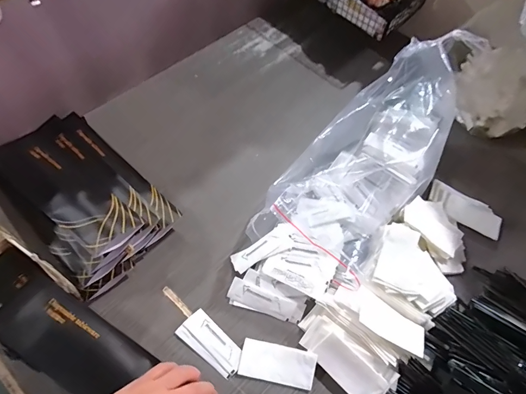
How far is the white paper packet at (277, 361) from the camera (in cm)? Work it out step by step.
Edge pixels: (240, 356), (314, 374)
Physical size ≈ 10.0 cm
Apparent size = sqrt((314 - 240)^2 + (374 - 356)^2) = 76 px
Focal length ≈ 340 px
Distance = focal length * physical size / apparent size = 340 * 10.0 / 76 = 44.7 cm
